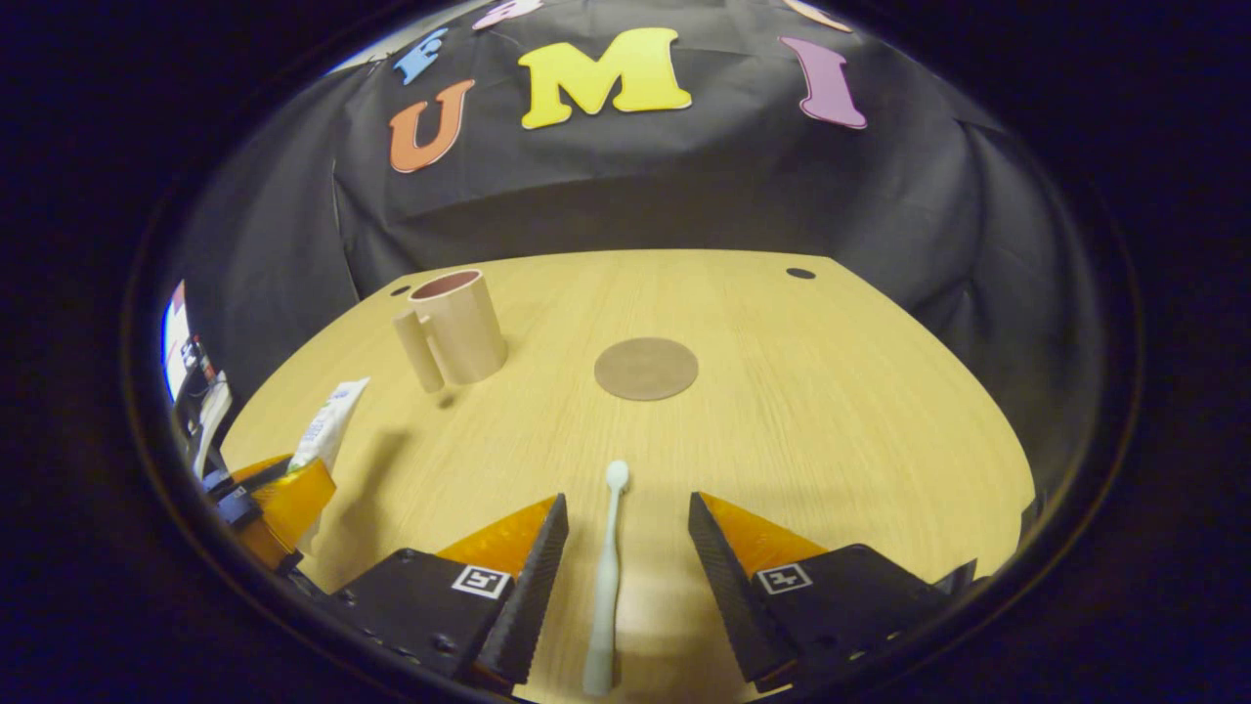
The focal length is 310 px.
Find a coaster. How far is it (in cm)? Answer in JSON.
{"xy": [646, 369], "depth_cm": 28.0}
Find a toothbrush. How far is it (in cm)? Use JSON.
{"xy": [610, 556], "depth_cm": 13.4}
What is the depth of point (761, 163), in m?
0.458
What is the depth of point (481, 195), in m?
0.589
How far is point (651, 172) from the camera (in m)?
0.520
